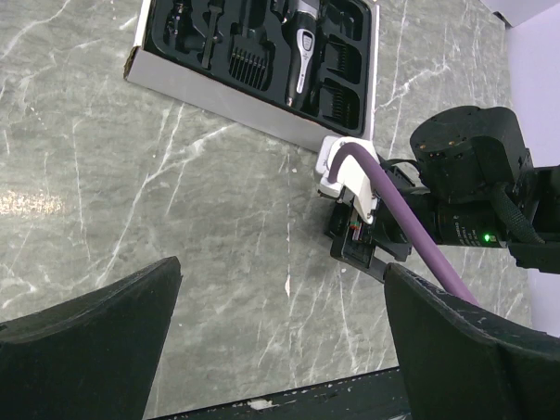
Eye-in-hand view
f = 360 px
I need to know whether the white cardboard box @ (146, 70) is less than 50 cm from the hand's fingertips. True or false?

True.

